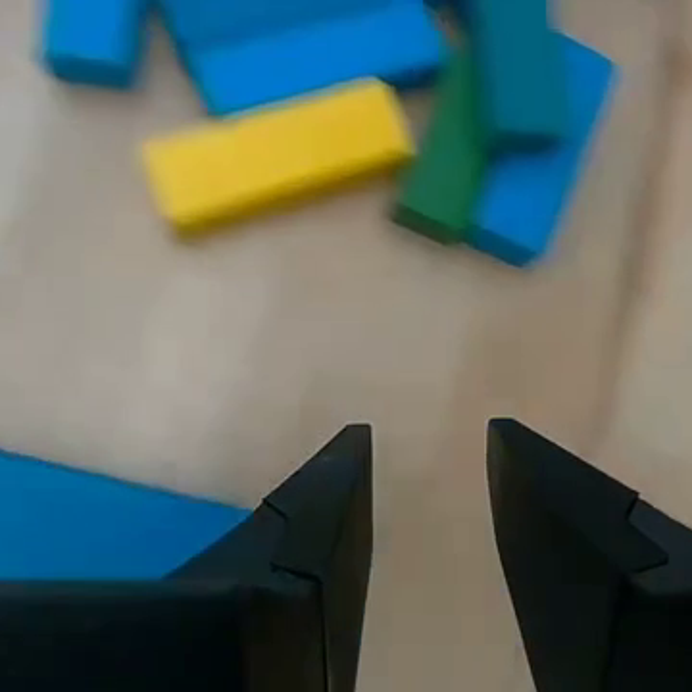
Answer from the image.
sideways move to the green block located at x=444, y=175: Right: 13 mm.
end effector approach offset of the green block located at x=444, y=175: 97 mm.
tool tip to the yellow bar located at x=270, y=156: 108 mm.
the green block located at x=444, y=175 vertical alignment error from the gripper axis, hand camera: Up: 41 mm.
